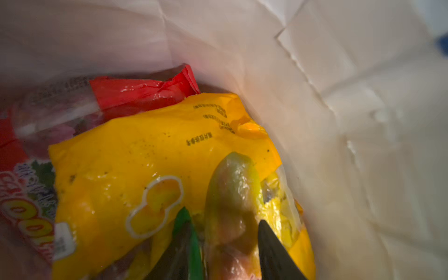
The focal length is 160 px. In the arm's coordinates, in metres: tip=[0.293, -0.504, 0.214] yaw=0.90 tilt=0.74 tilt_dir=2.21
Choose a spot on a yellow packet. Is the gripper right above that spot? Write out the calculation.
Yellow packet: at (145, 149)
Going straight down, the gripper lands at: (223, 230)
Error right in the image ~ -0.045 m
Error up in the image ~ 0.042 m
Image right, in the arm's axes = (cos(yaw), sin(yaw)) = (cos(0.90), sin(0.90)) = (0.622, 0.783)
Image up, in the arm's axes = (-sin(yaw), cos(yaw)) = (-0.783, 0.622)
Move = error right * image right + error up * image up = -0.045 * (0.622, 0.783) + 0.042 * (-0.783, 0.622) = (-0.061, -0.009) m
New position = tip + move = (0.293, -0.504) + (-0.061, -0.009) = (0.232, -0.513) m
Length of the move = sqrt((-0.061)**2 + (-0.009)**2) = 0.062 m
Lined up (within 0.02 m)? 0.062 >= 0.02, so no
